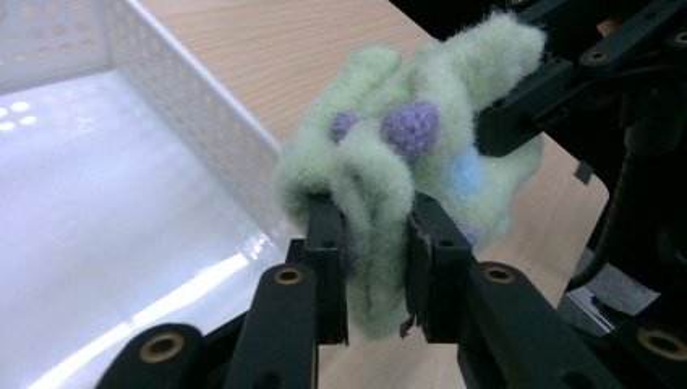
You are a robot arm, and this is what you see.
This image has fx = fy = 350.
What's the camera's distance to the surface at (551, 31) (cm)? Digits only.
16.0

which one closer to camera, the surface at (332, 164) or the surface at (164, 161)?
surface at (332, 164)

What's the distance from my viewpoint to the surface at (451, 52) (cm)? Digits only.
11.7

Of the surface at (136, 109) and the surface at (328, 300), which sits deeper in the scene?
surface at (136, 109)

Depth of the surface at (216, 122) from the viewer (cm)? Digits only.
24.3

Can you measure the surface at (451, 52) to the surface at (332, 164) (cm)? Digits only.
6.2

